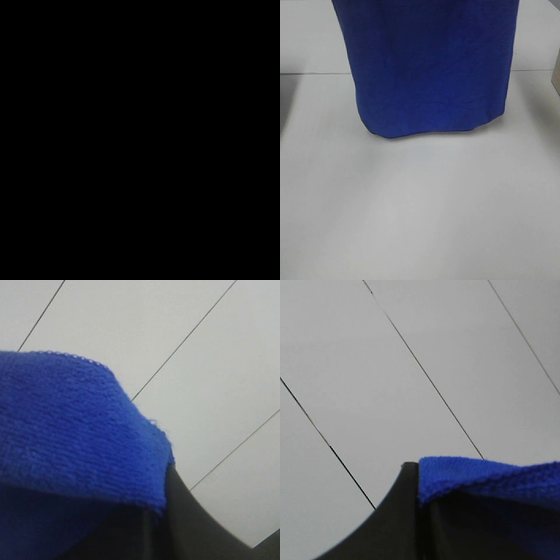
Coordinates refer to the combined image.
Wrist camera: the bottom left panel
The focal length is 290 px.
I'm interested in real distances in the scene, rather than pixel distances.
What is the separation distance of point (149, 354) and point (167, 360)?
58mm

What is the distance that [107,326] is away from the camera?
884 mm

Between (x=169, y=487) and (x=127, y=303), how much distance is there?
836 mm

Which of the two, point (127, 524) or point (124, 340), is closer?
point (127, 524)

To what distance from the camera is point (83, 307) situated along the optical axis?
2.901ft

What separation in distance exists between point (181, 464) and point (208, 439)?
0.14 meters

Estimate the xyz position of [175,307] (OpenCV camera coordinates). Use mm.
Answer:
(100, -319, 818)

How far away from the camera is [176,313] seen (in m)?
0.82

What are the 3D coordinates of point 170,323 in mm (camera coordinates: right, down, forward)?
(87, -282, 835)

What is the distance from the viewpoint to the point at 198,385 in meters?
0.89

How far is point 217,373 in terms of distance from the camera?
86.6 centimetres

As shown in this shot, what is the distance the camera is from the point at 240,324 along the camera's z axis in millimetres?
802

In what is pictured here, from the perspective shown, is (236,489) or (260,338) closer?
(260,338)

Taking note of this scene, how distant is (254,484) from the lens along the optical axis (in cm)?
99.5

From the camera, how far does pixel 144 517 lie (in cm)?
7.9

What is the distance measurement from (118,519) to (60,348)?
0.94 metres

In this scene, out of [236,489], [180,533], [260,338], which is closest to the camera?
[180,533]
